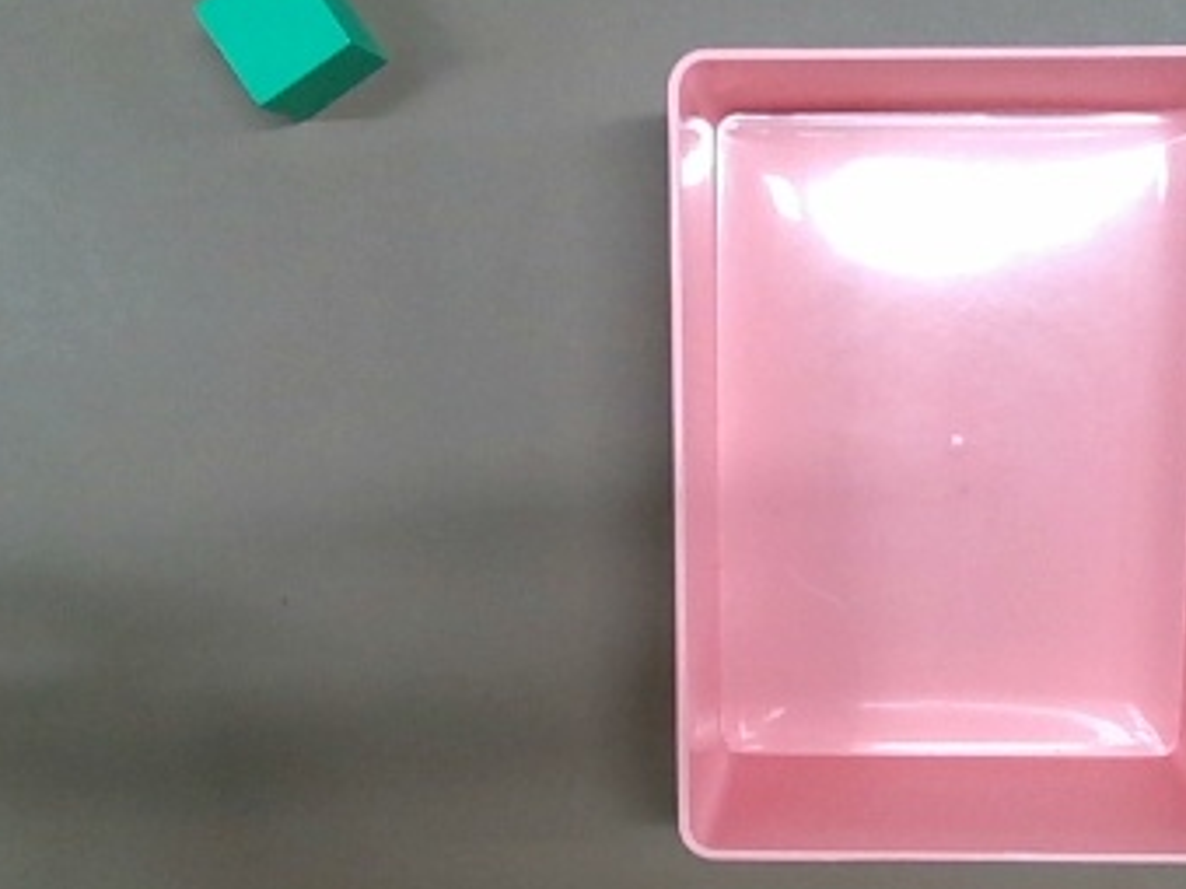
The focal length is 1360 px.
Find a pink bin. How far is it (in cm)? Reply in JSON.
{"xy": [981, 456], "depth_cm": 63.0}
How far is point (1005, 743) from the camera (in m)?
0.655
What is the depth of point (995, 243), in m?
0.611
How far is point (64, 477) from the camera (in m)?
0.655
